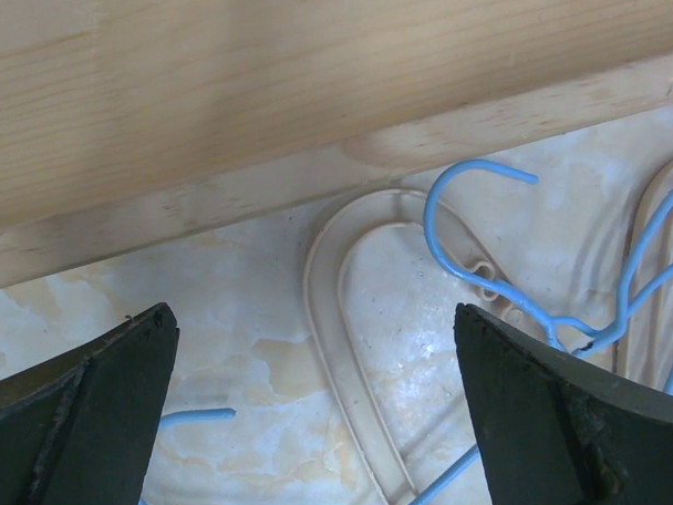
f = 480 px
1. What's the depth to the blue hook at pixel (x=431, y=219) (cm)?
approximately 18.7cm
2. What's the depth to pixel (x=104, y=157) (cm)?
approximately 17.8cm
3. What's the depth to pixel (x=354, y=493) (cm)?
approximately 21.4cm
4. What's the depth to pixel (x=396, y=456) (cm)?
approximately 21.5cm
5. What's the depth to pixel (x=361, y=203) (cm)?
approximately 20.0cm
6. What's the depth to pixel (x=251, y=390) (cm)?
approximately 20.2cm
